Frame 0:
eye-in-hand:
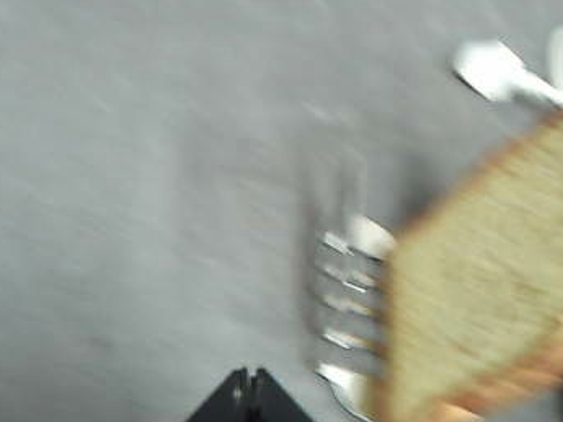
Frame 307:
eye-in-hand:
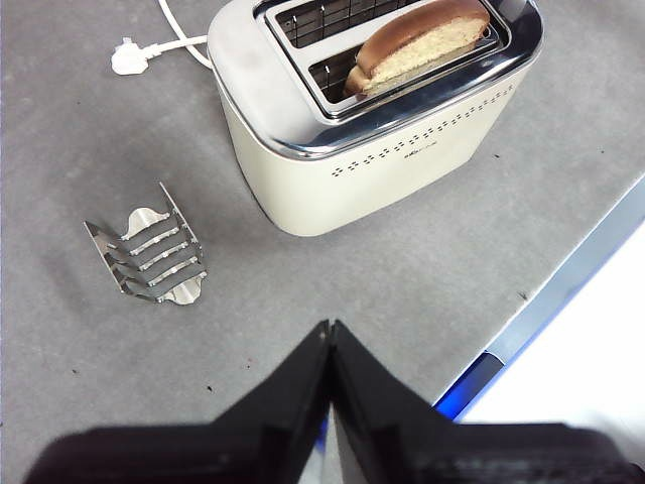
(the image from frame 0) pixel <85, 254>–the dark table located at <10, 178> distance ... 2 inches.
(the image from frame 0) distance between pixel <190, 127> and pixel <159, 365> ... 6 inches.
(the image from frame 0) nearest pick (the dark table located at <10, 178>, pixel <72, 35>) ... The dark table located at <10, 178>.
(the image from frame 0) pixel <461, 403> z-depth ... 11 inches.
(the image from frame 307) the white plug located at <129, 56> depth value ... 21 inches.
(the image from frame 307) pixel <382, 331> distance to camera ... 18 inches.
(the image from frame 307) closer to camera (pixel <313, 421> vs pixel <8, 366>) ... Pixel <313, 421>.
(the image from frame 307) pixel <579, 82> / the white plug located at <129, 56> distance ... 21 inches.
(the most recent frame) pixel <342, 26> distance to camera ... 15 inches.
